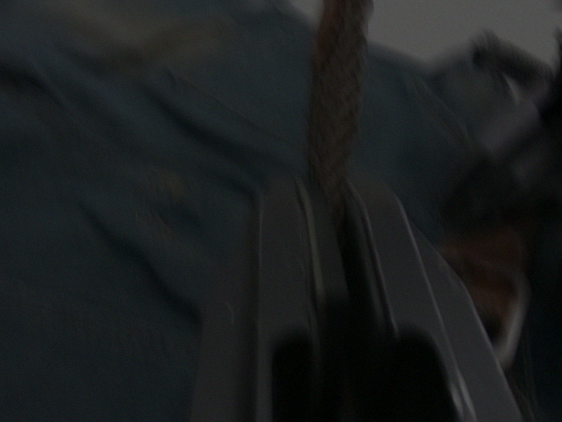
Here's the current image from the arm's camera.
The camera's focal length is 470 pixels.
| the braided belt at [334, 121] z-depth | 79 mm |
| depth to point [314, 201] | 77 mm |
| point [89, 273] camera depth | 184 mm |
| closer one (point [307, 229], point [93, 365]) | Point [307, 229] |
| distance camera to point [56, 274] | 182 mm |
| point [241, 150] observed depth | 248 mm |
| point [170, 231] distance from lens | 200 mm |
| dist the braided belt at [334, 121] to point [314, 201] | 15 mm |
